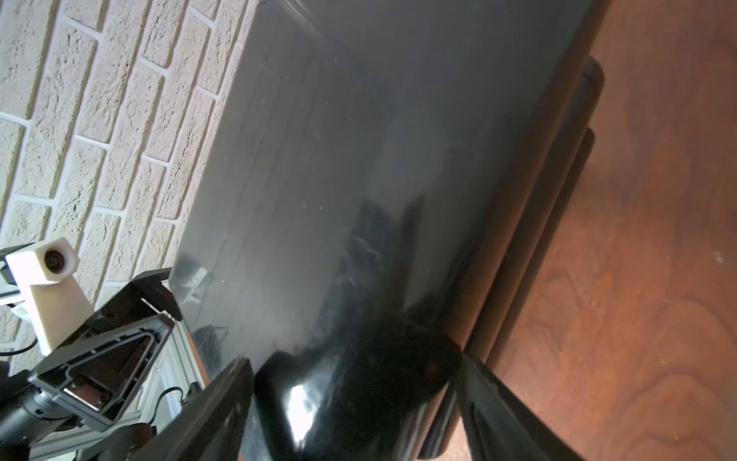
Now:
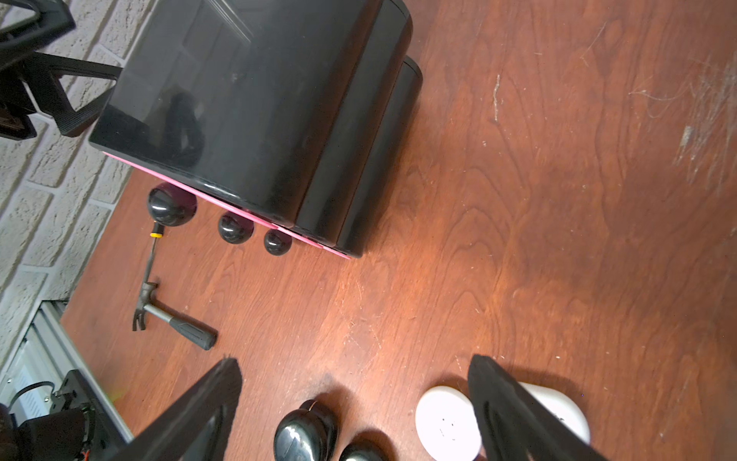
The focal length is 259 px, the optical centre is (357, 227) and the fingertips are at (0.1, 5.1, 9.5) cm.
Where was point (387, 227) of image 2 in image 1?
[511, 352]
